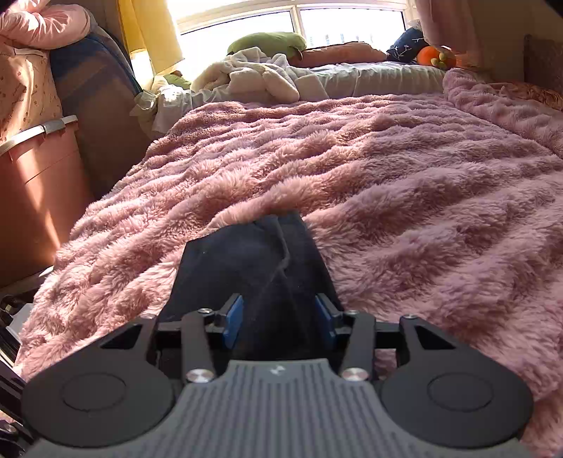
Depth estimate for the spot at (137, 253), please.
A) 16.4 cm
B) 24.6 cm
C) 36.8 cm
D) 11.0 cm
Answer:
B
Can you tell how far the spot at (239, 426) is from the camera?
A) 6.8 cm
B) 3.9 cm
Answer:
B
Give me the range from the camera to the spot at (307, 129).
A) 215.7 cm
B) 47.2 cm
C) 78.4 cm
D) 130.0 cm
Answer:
B
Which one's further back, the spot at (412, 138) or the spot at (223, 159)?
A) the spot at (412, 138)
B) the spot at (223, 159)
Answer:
B
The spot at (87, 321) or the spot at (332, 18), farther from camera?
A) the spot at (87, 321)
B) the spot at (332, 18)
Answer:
B
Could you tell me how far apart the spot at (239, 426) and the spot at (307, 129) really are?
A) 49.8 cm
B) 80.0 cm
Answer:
A
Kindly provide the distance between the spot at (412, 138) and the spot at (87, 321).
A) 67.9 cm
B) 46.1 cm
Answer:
B
